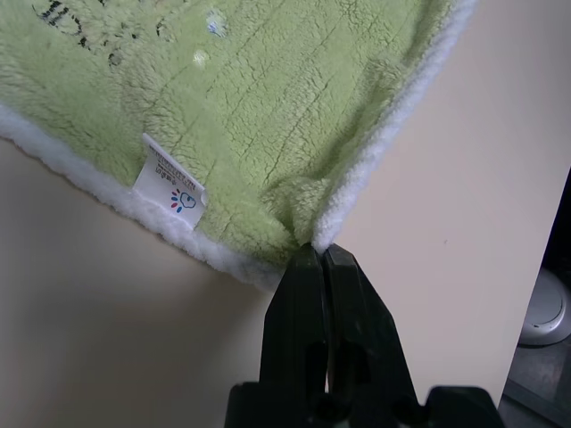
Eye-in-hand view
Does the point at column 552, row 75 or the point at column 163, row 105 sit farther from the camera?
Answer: the point at column 552, row 75
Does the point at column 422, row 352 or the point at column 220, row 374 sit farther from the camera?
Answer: the point at column 422, row 352
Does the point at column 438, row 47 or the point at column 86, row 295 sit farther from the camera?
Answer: the point at column 438, row 47
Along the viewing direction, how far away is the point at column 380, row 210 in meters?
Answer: about 0.186 metres
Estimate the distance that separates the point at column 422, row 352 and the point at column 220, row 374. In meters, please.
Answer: about 0.110 metres
